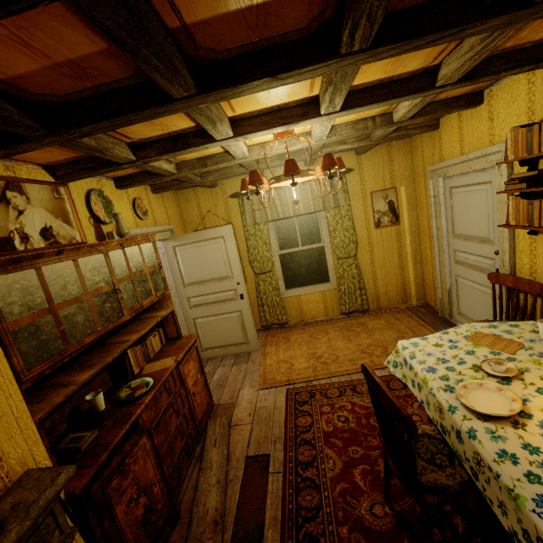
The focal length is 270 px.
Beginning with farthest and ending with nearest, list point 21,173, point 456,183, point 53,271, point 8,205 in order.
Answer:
point 456,183, point 21,173, point 8,205, point 53,271

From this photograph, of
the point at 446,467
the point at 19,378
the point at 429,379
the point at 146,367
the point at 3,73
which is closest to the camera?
the point at 3,73

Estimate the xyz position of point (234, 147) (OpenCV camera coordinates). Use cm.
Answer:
(-34, -116, 253)

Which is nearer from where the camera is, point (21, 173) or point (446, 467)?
point (446, 467)

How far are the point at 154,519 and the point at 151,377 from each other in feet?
3.25

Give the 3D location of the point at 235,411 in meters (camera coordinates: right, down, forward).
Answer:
(-0.43, 1.65, 3.21)

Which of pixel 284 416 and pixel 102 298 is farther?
pixel 284 416

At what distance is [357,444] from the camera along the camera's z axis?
2.44 m

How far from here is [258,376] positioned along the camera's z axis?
3818 mm

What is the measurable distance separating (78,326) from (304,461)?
2113 millimetres

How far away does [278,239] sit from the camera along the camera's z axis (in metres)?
5.02

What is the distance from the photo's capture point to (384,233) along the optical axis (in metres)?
4.77

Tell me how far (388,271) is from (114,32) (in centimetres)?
487

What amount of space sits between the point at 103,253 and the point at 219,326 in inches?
103

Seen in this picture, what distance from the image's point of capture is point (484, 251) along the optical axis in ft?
10.6

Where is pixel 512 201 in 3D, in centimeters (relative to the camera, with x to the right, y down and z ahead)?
(207, -60, 233)

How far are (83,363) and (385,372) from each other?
3155 mm

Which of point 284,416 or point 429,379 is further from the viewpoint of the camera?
point 284,416

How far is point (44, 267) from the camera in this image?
63.6 inches

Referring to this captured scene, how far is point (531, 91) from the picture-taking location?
7.32ft

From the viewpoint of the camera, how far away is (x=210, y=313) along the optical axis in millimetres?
4406

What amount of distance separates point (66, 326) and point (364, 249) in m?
4.38

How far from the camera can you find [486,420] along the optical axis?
4.69 feet
